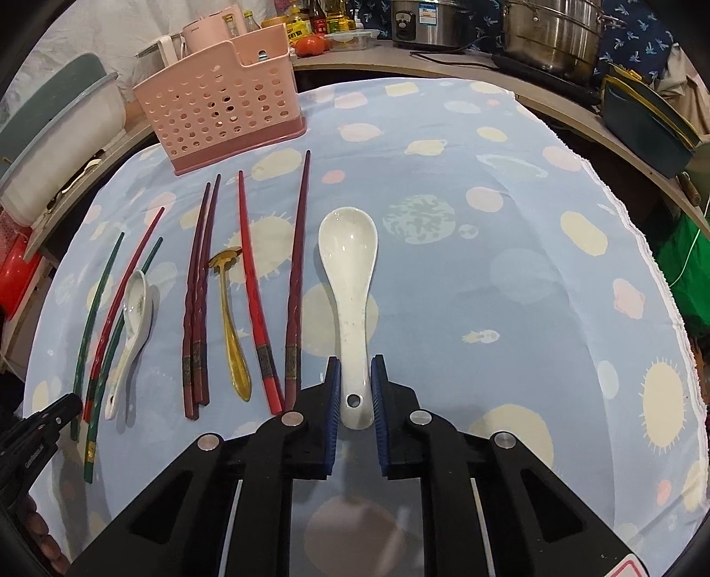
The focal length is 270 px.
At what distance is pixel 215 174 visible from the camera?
0.261m

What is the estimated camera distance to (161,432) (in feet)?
0.412

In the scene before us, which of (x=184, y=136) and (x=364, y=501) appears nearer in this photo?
(x=364, y=501)

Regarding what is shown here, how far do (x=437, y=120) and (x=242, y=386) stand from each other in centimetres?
32.2

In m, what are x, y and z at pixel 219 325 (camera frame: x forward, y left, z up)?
(0.162, 0.089, -0.017)

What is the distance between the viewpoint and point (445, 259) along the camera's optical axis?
0.539ft

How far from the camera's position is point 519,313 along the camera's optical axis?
13.7cm

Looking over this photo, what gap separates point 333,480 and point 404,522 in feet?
0.131

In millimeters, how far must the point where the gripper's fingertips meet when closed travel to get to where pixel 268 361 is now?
52

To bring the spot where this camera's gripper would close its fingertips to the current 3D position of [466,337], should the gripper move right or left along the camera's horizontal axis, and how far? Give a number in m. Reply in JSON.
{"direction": "right", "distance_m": 0.057}

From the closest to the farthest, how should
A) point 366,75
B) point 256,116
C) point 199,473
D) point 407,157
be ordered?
point 199,473 < point 407,157 < point 256,116 < point 366,75

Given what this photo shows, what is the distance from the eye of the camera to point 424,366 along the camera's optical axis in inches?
5.25

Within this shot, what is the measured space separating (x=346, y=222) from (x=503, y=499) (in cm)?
16.7

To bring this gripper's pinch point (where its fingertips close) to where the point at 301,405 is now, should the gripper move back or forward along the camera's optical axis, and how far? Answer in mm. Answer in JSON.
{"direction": "back", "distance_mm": 41}

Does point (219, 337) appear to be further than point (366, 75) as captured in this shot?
No

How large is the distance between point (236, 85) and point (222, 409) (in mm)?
304

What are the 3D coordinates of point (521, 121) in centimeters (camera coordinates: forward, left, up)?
(24.7, -20.7, 22.3)

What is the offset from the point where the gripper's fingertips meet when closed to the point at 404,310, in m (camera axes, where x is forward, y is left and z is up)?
(0.022, -0.025, 0.030)

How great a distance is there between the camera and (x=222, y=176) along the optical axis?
0.254m

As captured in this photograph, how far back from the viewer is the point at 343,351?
0.445ft

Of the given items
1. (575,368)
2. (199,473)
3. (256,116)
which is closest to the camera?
(199,473)

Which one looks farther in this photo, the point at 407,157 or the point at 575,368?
the point at 407,157

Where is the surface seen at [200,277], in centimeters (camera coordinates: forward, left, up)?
(18.0, 11.6, 1.6)

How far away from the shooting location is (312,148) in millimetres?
255

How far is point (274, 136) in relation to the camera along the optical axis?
276 millimetres

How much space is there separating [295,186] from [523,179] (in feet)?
0.665

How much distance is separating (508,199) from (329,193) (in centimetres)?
14.5
